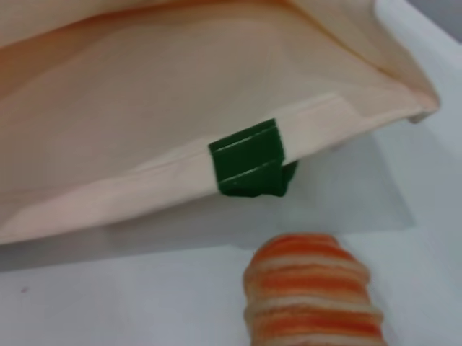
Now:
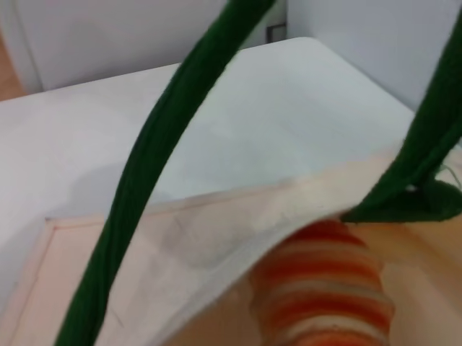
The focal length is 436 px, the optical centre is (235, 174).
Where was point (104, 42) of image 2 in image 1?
out of view
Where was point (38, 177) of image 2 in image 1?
out of view
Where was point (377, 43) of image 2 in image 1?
out of view
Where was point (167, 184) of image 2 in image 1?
out of view
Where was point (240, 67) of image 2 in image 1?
out of view
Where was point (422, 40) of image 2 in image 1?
out of view
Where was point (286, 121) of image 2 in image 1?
out of view
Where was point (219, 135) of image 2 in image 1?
out of view
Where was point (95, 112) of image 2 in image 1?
out of view
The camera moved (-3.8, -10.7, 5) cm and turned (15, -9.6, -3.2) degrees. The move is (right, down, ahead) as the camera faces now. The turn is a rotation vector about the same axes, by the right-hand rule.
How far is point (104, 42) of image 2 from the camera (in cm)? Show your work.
In image 1: out of view, so can't triangulate
Estimated depth ≈ 64.8 cm
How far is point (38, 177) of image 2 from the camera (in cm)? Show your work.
In image 1: out of view, so can't triangulate
Estimated depth ≈ 47.4 cm
